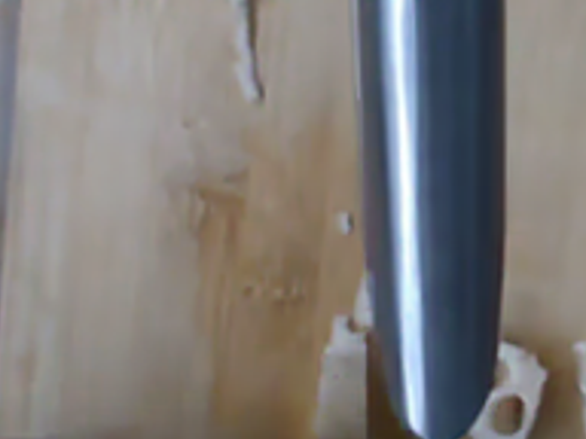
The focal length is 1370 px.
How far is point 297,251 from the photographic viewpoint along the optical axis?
13.22 inches

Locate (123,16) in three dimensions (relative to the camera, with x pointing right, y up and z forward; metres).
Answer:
(-0.040, 0.048, 0.336)

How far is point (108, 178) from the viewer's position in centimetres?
34.2

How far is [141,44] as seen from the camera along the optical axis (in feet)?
1.10

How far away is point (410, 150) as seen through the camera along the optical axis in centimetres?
14.8

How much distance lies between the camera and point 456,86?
5.72 inches

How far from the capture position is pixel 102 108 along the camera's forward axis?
1.114 feet

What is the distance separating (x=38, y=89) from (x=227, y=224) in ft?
0.18

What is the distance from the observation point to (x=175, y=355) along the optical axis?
13.57 inches

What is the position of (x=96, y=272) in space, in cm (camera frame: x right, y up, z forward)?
(-4.7, -1.3, 34.5)

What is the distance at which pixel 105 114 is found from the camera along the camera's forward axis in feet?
1.11

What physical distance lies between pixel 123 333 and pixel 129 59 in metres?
0.07

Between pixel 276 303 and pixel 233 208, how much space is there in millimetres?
25

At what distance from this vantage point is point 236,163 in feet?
1.10

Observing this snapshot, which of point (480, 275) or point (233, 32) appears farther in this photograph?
point (233, 32)

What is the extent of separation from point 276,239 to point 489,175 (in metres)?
0.19

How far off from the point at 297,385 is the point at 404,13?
0.21 metres

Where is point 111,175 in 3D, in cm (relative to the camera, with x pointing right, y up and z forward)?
(-4.3, 1.1, 34.1)

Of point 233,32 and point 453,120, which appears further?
point 233,32

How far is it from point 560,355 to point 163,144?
0.355ft
